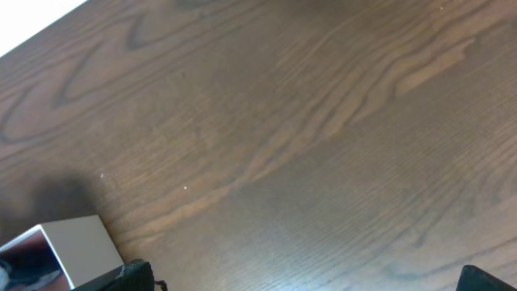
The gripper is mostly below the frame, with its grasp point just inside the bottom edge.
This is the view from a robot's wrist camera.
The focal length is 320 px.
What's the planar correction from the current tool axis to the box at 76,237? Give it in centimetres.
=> 27.8 left / 16.0 down
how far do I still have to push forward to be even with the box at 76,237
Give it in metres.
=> 0.243
